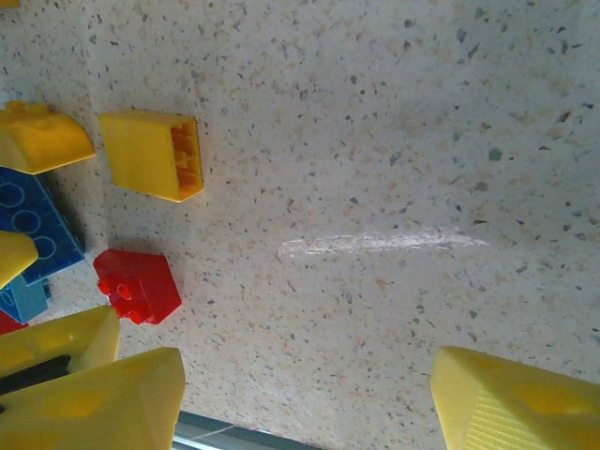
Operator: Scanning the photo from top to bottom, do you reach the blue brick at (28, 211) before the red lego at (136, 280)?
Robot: yes
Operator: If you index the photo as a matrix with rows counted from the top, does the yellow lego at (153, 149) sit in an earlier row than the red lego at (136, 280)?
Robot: yes
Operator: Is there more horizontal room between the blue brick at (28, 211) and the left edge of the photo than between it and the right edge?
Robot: no
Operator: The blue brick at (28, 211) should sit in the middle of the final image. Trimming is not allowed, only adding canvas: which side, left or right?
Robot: left
